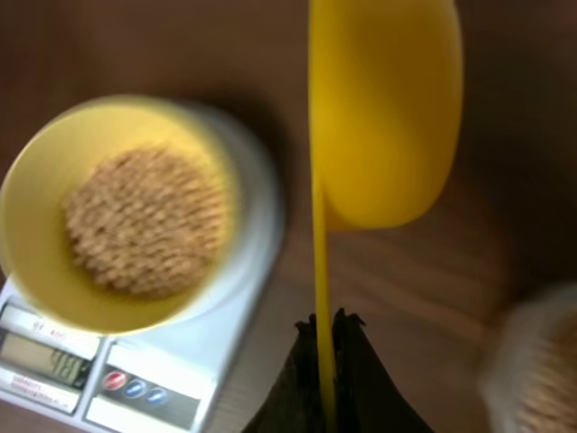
Tell me which of the surface at (186, 199) and the surface at (488, 272) sits nearer to the lens.
Options: the surface at (186, 199) | the surface at (488, 272)
-> the surface at (186, 199)
How far is the surface at (41, 395) from me, looking through this camera?
Options: 51.6 centimetres | 100.6 centimetres | 196.3 centimetres | 26.5 centimetres
-> 26.5 centimetres
Based on this photo, what's the distance between the surface at (34, 94) and the surface at (528, 161)?
Options: 63.9 centimetres | 37.8 centimetres | 108.0 centimetres
-> 37.8 centimetres
Give me the direct distance from the surface at (521, 225) to the surface at (41, 395).
Options: 35.5 centimetres | 75.0 centimetres | 8.0 centimetres | 16.8 centimetres
-> 35.5 centimetres
Is the gap between the camera and the surface at (528, 161) smaller than 10 centimetres?
Options: Yes | No
-> No
how far away is the surface at (488, 272) from the surface at (186, 199)
Options: 5.0 centimetres | 2.4 centimetres | 22.0 centimetres | 10.5 centimetres
-> 22.0 centimetres
Depth estimate for the surface at (521, 225), please.
Options: 17.4 centimetres | 28.4 centimetres
-> 28.4 centimetres
What is the depth value of the surface at (560, 256)?
Options: 14.7 centimetres | 28.1 centimetres
-> 28.1 centimetres
